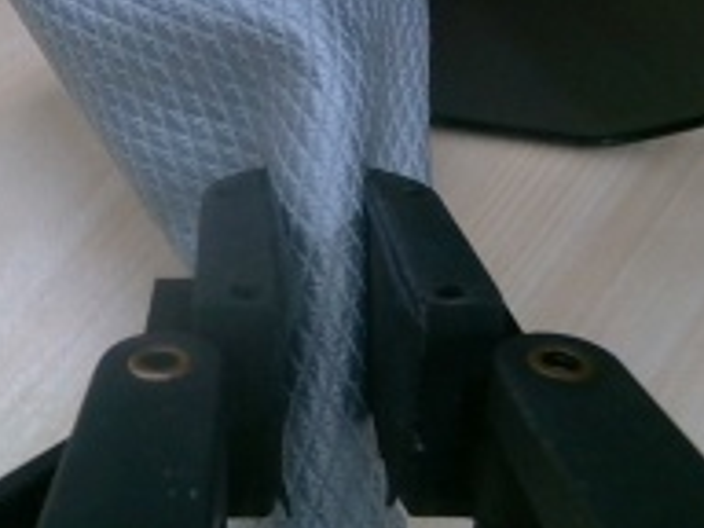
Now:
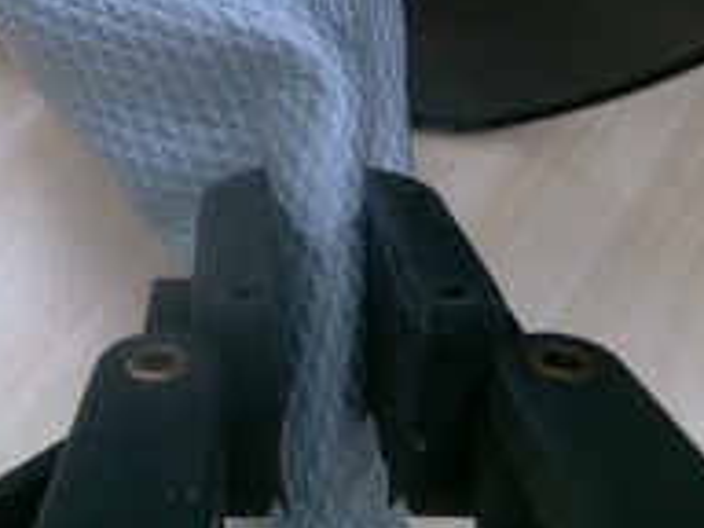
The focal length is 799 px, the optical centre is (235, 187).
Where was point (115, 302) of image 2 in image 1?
hidden
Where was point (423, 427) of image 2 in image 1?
on the gripper
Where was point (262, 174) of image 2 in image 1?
moved
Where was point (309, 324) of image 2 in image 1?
moved
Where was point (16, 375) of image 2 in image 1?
hidden
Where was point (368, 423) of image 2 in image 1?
on the gripper
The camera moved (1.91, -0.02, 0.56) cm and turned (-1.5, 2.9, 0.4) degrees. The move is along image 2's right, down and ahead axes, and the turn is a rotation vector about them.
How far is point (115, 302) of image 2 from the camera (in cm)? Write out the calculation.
Same point in image 1: hidden, so can't triangulate
Depth by eye: about 17.1 cm
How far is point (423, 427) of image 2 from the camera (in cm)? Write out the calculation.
Same point in image 1: it moves with the camera, so can't triangulate
Depth by eye: about 7.4 cm
